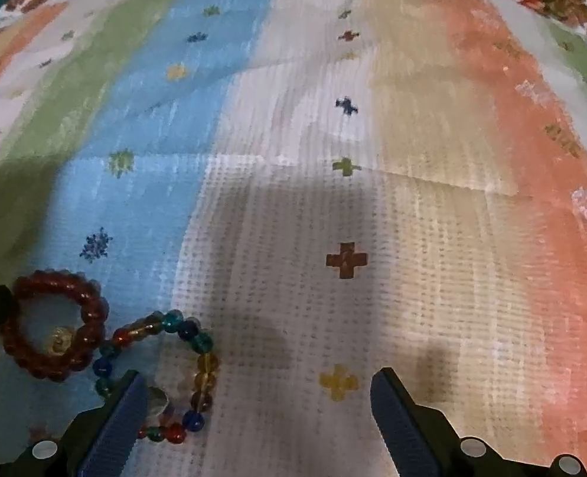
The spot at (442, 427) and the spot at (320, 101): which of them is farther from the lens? the spot at (320, 101)
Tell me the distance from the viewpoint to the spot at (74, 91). roughly 0.272 m
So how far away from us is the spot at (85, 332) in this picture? roughly 0.158 m
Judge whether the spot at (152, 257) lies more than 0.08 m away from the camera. yes
